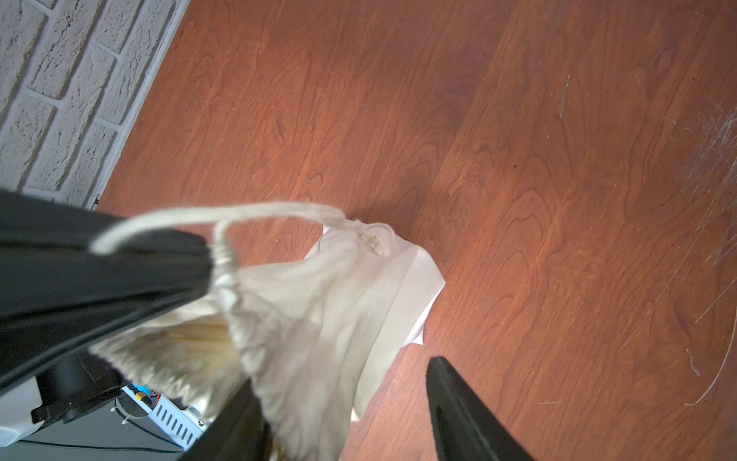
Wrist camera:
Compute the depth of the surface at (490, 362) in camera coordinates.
316 millimetres
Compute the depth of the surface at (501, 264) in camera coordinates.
323 millimetres
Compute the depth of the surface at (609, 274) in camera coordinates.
299 millimetres
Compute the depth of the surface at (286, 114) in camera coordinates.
404 millimetres
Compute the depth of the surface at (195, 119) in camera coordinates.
440 millimetres
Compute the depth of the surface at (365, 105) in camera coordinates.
379 millimetres
